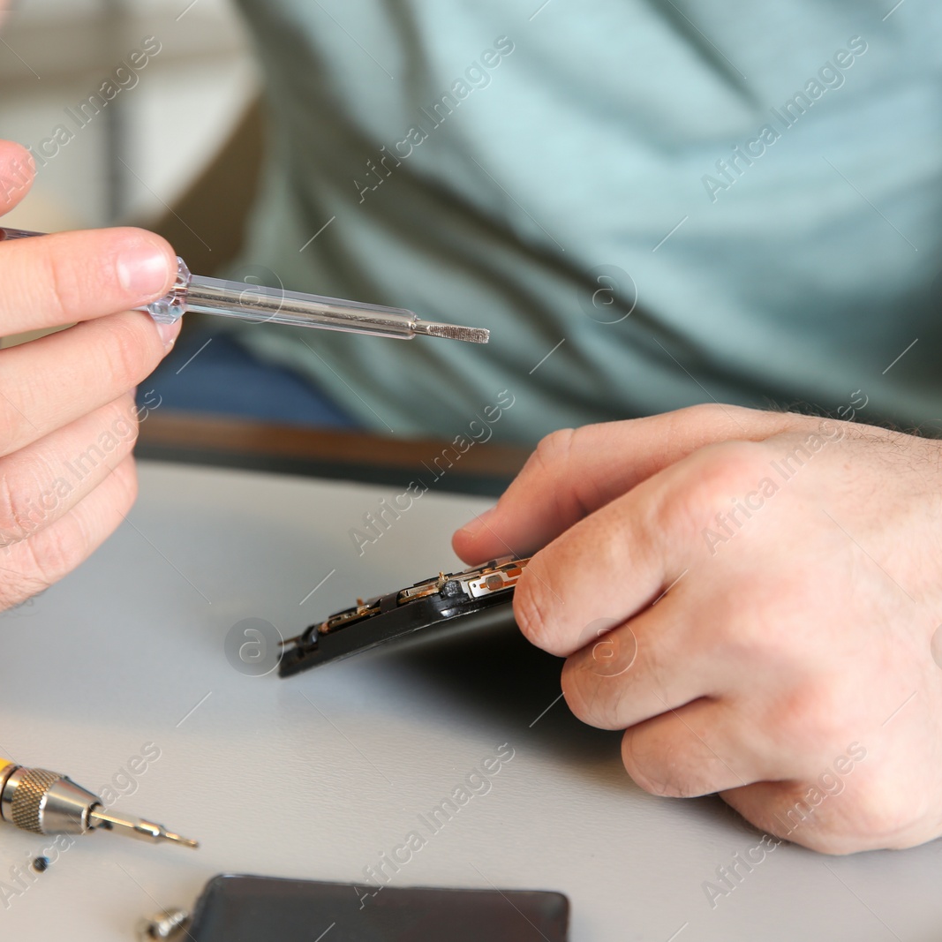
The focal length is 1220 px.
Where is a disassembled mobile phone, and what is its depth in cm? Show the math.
Pixel: (403, 614)
Opposite edges: (279, 664), (527, 560)
Size in the image = √((527 - 279)² + (664 - 560)²) = 269 px
Physical size ≈ 5.1 cm
Distance from the camera = focal length × physical size / size in the image = 1220 × 5.1 / 269 = 23.1 cm
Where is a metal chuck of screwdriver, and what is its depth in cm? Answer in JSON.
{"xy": [64, 808], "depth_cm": 20.4}
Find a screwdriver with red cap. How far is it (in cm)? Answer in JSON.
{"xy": [187, 290], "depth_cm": 24.6}
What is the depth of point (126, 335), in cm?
24.7
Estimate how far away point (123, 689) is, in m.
0.252
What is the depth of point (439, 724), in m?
0.245
